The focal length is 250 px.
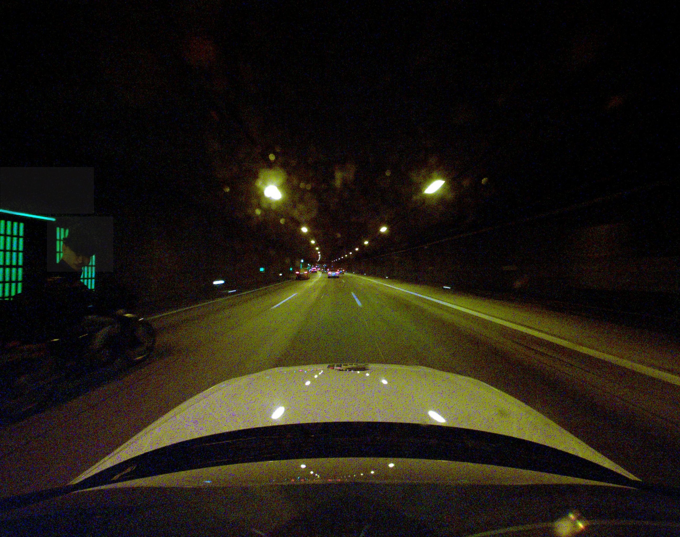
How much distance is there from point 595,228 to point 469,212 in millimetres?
7424

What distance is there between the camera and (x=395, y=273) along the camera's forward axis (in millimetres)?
35381

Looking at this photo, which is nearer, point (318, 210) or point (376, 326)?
point (376, 326)

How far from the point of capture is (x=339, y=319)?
7.45m

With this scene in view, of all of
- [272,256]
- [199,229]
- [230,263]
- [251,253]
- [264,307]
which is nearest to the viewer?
[264,307]

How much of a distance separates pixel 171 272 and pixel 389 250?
1147 inches

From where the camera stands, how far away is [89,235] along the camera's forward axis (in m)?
7.93

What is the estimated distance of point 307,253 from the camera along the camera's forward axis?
63777 millimetres

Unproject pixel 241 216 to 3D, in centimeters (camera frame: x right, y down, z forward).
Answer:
(-732, -353, 1808)

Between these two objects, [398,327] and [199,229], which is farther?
[199,229]

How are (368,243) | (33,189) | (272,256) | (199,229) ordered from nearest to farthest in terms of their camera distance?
1. (33,189)
2. (199,229)
3. (272,256)
4. (368,243)

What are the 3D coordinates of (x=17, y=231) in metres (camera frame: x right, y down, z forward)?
(-7.92, -0.86, 6.16)

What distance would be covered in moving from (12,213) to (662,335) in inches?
585

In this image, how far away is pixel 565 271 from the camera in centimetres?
930

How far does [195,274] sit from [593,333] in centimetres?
1594

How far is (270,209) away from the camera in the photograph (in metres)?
15.9

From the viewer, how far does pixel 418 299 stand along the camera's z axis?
11872 millimetres

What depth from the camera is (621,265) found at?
743 cm

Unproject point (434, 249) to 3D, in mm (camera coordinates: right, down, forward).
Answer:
(7758, -1490, 21990)

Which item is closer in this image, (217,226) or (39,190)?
(39,190)

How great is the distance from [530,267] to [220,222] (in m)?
17.4

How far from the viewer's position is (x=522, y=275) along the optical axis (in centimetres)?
1150

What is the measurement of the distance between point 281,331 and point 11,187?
23.4 feet
